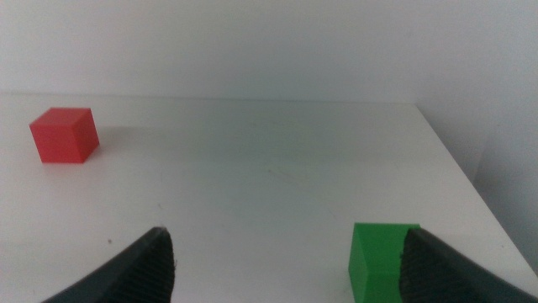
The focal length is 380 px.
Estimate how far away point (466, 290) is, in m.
0.084
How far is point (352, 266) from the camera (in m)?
0.296
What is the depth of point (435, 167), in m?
0.461
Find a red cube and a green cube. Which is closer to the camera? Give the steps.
Red cube: at (65, 134), depth ~ 44.1 cm
Green cube: at (382, 258), depth ~ 25.3 cm
Depths: 25.3 < 44.1
Answer: green cube
